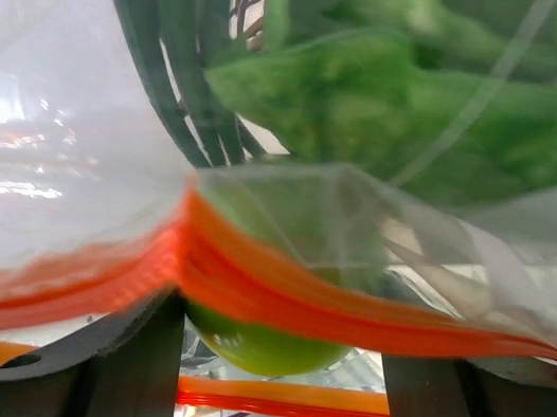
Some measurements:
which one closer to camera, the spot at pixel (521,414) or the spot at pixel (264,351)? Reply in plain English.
The spot at pixel (521,414) sits closer.
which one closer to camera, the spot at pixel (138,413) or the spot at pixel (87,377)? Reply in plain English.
The spot at pixel (87,377) sits closer.
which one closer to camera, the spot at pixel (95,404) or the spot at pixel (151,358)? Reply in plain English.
The spot at pixel (95,404) sits closer.
